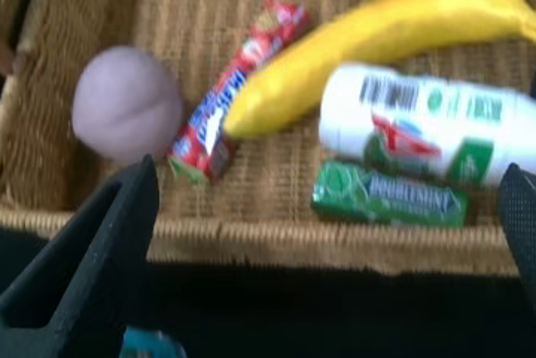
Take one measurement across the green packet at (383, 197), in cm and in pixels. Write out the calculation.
Physical span ≈ 8.2 cm
Edges: (315, 186), (466, 211)
Span in the image = √((466 - 315)² + (211 - 186)²) = 153 px
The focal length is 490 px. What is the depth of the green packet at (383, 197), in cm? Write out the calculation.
Depth = focal length × physical span / span in the image = 490 × 8.2 / 153 = 26.3 cm
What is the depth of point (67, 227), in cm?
9.8
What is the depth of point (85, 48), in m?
0.326
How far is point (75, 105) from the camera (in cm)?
27.6
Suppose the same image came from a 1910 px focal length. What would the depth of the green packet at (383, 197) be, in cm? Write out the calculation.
Depth = focal length × physical span / span in the image = 1910 × 8.2 / 153 = 102.4 cm
